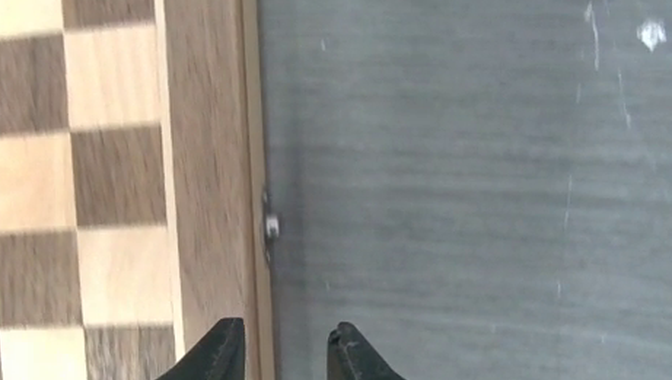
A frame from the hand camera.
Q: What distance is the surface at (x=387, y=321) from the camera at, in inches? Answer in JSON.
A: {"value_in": 8.1}
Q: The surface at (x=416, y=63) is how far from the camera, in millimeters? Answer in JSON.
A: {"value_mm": 208}
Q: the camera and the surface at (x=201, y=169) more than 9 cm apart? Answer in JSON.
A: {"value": true}
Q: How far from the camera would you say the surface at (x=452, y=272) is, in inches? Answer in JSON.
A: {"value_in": 8.0}
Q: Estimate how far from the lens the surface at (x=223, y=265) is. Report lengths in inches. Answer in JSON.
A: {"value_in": 7.3}
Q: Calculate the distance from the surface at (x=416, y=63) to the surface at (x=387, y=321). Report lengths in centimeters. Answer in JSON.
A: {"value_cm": 8.3}
